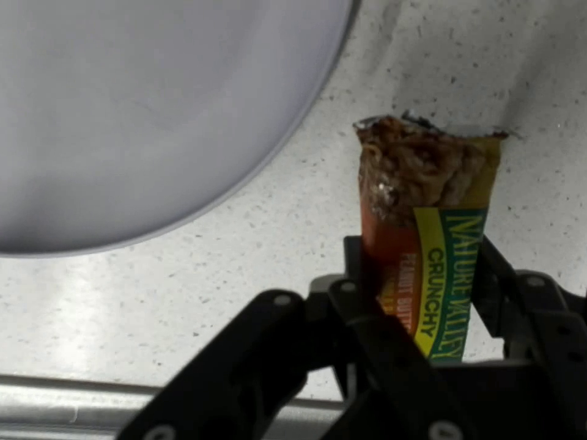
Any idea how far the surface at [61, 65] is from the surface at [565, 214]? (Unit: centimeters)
25.0 centimeters.
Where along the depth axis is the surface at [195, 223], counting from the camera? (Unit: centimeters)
22.0 centimeters.
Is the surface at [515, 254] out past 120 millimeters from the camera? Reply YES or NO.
YES.
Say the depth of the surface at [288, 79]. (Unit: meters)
0.186 meters.
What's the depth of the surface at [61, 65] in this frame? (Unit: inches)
7.3 inches.
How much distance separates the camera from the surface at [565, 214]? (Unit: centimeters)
22.9 centimeters.
